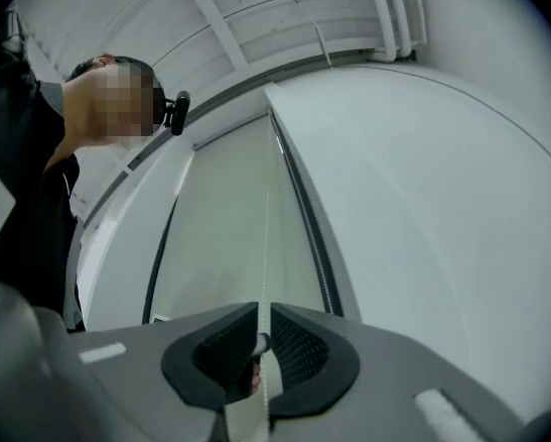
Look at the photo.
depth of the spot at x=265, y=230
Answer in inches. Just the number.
20.0
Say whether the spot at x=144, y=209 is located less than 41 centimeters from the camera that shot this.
no
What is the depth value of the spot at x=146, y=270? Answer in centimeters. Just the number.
53.2
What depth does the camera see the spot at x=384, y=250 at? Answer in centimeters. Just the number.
13.9
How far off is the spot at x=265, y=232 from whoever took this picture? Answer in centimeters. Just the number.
50.3
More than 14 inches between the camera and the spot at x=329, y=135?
no
